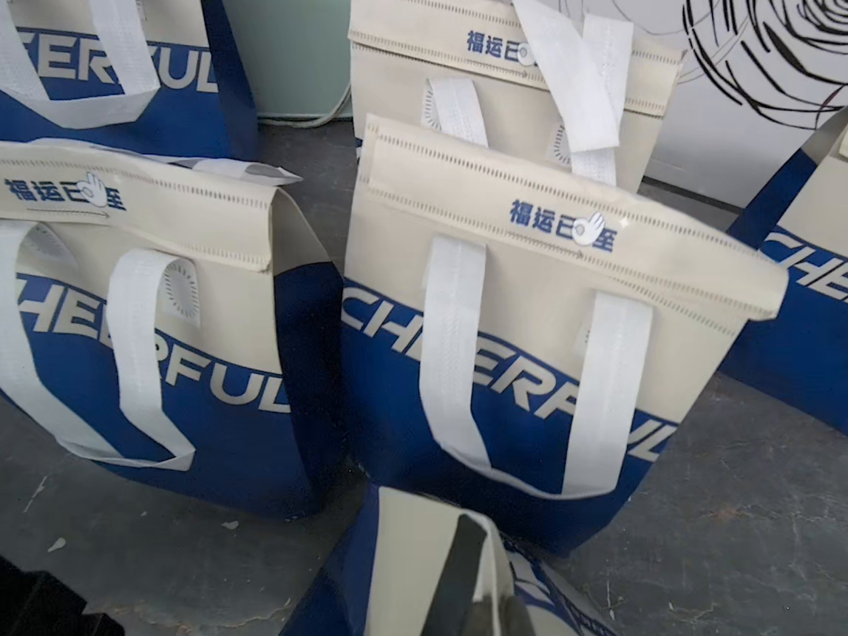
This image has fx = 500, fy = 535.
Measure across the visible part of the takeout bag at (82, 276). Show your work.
Physical size ≈ 14.8 cm
Opposite edges: (63, 446), (98, 147)
Size in the image = √((98 − 63)² + (446 − 147)²) = 301 px
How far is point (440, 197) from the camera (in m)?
0.23
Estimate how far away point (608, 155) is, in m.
0.28
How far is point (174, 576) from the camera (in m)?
0.36
